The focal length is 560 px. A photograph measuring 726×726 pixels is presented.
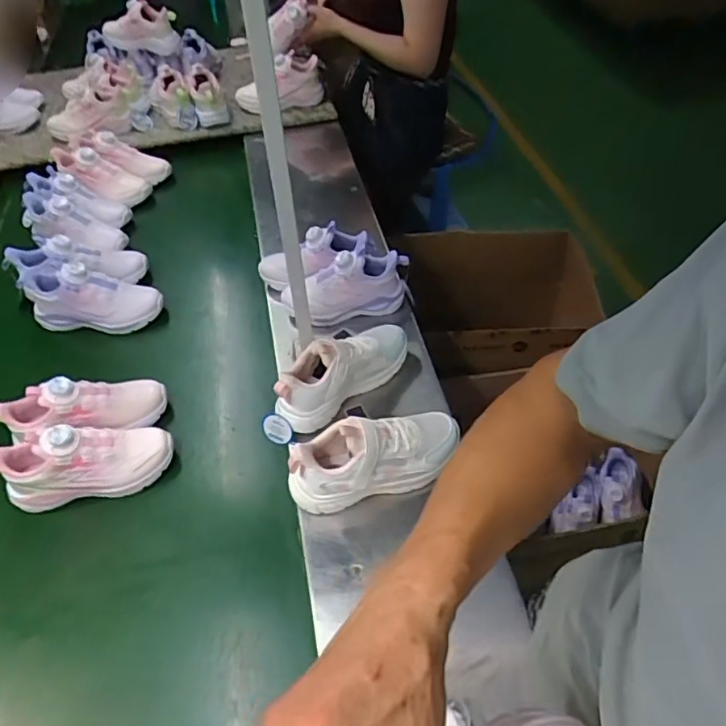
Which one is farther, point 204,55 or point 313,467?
point 204,55

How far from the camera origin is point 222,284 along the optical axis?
1062mm

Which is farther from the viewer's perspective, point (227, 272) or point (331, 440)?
point (227, 272)

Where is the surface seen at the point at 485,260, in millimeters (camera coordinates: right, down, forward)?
(369, -308, 1700)

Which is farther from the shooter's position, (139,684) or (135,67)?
(135,67)

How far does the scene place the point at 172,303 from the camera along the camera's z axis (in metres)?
1.051

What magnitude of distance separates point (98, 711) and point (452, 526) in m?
0.539

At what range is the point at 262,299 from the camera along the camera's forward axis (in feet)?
3.374

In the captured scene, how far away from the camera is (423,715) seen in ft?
0.838

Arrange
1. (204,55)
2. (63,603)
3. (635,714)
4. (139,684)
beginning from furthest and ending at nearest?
1. (204,55)
2. (63,603)
3. (139,684)
4. (635,714)

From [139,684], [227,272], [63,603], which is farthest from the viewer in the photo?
[227,272]

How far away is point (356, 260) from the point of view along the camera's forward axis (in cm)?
92.8

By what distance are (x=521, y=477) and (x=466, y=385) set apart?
85.4 centimetres

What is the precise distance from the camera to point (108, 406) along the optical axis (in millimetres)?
823

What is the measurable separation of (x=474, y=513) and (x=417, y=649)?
0.292 feet

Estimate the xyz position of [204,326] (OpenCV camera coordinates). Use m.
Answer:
(-0.287, -0.067, 1.020)

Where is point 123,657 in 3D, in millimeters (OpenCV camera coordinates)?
(-278, 343, 655)

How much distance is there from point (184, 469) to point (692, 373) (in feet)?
2.321

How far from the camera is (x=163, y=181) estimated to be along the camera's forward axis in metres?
1.332

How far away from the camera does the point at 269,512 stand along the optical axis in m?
0.789

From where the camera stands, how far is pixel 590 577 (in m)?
0.527

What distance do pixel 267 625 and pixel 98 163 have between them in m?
1.091

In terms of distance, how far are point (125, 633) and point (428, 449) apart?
42.9 cm
